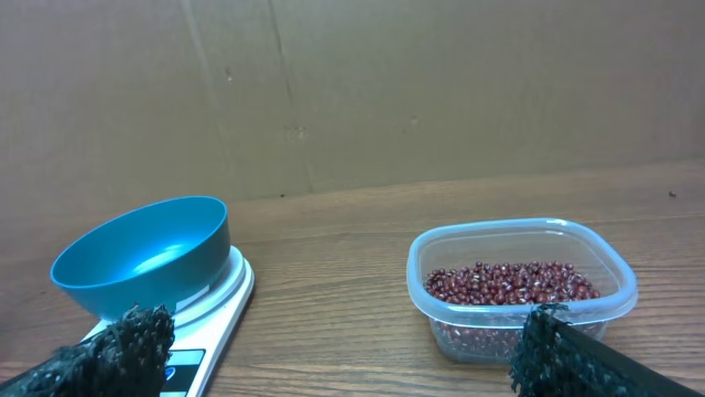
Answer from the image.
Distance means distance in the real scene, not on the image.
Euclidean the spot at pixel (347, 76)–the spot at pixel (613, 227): 409 mm
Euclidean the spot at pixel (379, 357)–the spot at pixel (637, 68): 531 mm
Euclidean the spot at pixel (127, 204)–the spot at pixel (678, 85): 960 mm
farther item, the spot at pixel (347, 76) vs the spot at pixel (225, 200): The spot at pixel (225, 200)
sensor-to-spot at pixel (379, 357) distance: 309 mm
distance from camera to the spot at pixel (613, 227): 419 mm
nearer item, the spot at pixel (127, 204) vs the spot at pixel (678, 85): The spot at pixel (678, 85)
